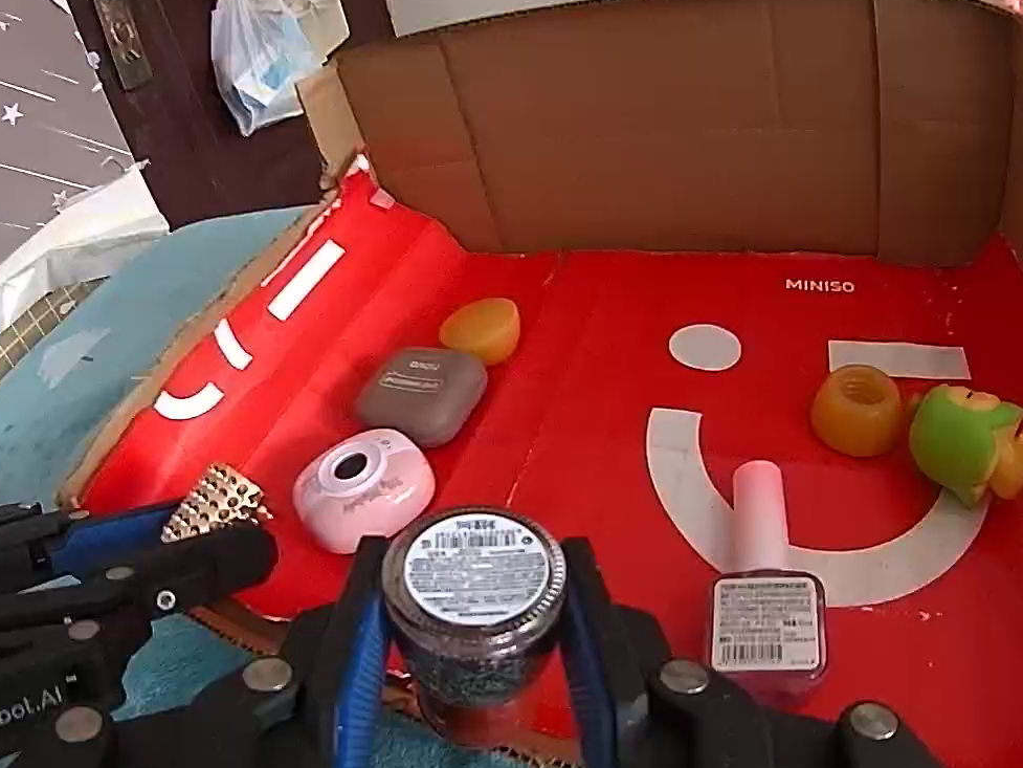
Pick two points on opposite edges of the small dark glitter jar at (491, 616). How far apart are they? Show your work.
Physical span ≈ 2.7 cm
Edges: (398, 643), (563, 597)
Span in pixels = sqrt((563 - 398)^2 + (643 - 597)^2) = 171 px
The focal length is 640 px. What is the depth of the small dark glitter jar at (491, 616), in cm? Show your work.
Distance = focal length * physical span / span in pixels = 640 * 2.7 / 171 = 10.1 cm
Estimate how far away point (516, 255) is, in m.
0.368
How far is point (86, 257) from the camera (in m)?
0.713
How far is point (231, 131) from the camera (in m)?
0.990
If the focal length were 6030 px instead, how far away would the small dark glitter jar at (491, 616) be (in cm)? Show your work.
Distance = focal length * physical span / span in pixels = 6030 * 2.7 / 171 = 95.2 cm
